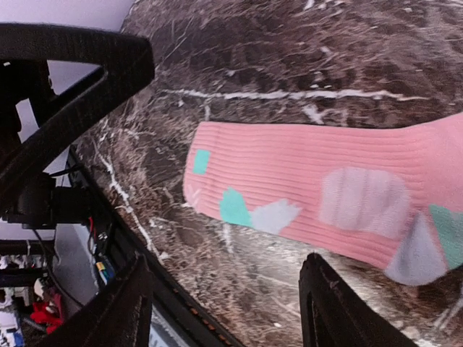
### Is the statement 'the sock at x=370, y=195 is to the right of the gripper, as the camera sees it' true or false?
true

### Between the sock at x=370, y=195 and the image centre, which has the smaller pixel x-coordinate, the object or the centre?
the centre

